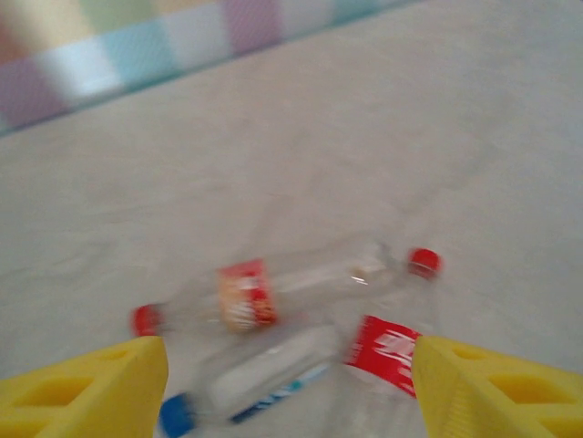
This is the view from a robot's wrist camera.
Camera distance of the blue-capped bottle at 246,379 in inches?
=> 11
The red-orange label at 247,296 is how far from the camera in inches?
=> 12
Depth check: which is nearer the camera, the spot at 117,368 or the spot at 35,190?
=> spot at 117,368
The red-labelled bottle at 387,351 — depth in inches?
=> 11
Ranking the spot at 528,264 and the spot at 300,45 by distance from the camera, which comes out farther?
=> spot at 300,45
